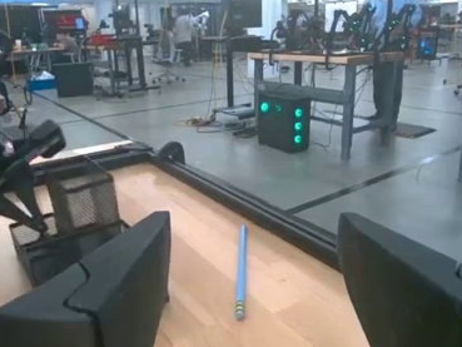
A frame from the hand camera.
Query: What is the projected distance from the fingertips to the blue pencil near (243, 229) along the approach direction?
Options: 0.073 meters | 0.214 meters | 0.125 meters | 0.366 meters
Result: 0.366 meters
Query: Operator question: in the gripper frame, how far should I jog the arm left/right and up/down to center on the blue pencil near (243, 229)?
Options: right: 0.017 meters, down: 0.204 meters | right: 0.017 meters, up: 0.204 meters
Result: right: 0.017 meters, down: 0.204 meters
